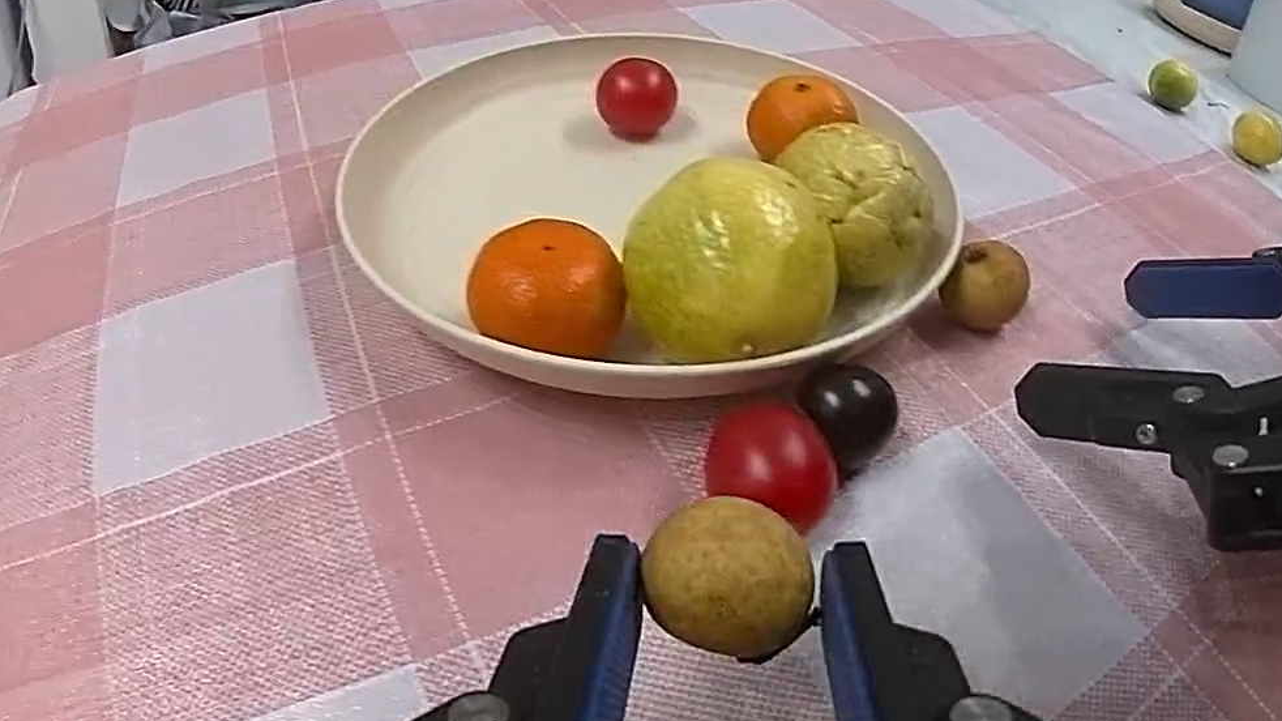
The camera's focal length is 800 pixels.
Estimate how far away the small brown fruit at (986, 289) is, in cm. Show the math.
Real span ≈ 2.8 cm
Opposite edges: (967, 327), (1009, 245)
Span in pixels = sqrt((1009 - 967)^2 + (327 - 245)^2) = 92 px
Distance = focal length * real span / span in pixels = 800 * 2.8 / 92 = 24.3 cm
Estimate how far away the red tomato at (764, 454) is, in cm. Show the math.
Real span ≈ 2.9 cm
Opposite edges: (712, 434), (837, 484)
Span in pixels = sqrt((837 - 712)^2 + (484 - 434)^2) = 135 px
Distance = focal length * real span / span in pixels = 800 * 2.9 / 135 = 17.2 cm
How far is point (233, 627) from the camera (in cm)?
14.4
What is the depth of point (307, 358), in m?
0.203
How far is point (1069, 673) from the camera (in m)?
0.160
